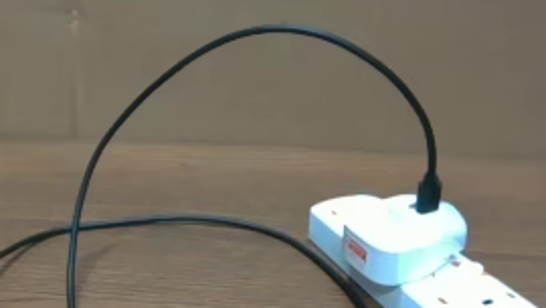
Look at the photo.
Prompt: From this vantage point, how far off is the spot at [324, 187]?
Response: Around 56.9 cm.

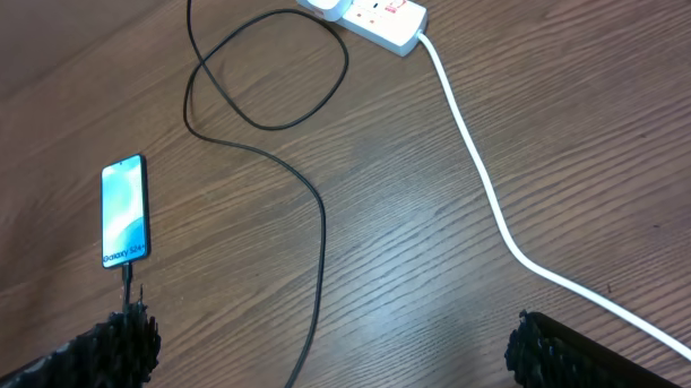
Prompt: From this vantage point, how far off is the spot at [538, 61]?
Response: Around 43.0 cm.

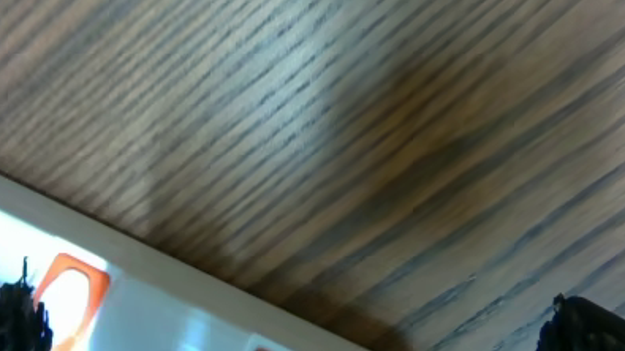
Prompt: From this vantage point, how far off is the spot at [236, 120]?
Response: Around 13.4 cm.

